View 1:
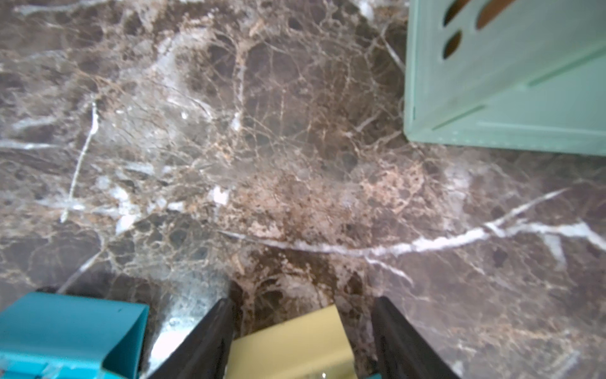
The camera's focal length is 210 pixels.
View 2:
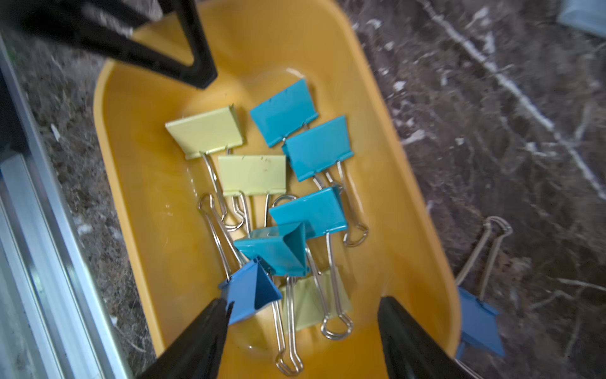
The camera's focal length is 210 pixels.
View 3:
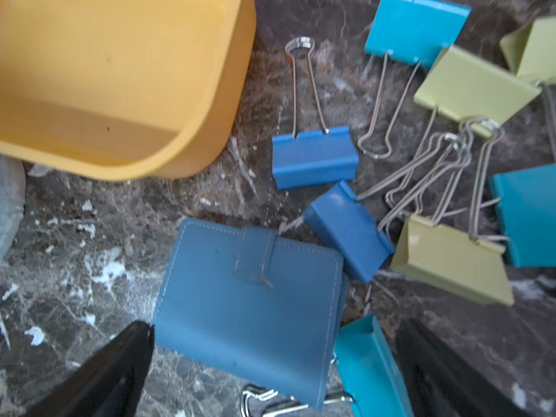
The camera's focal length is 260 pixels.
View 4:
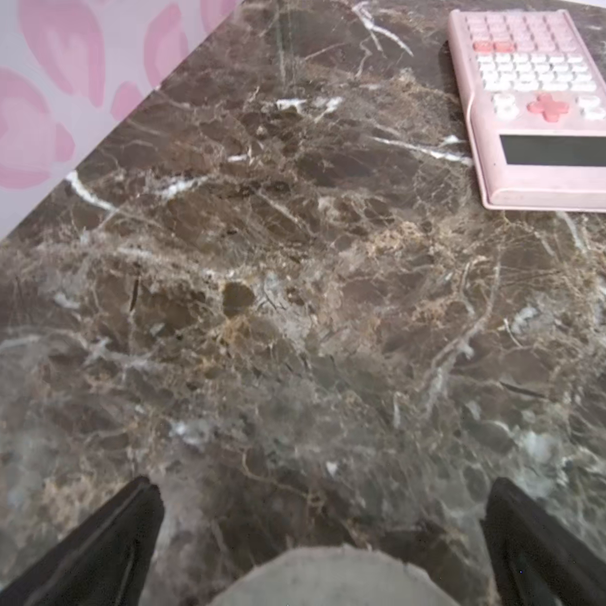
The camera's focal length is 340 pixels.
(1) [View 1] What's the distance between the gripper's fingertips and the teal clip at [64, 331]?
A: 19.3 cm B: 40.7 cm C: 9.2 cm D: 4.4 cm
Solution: C
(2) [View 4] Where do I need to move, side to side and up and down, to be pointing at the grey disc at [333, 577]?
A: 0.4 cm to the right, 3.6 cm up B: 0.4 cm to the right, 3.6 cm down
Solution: B
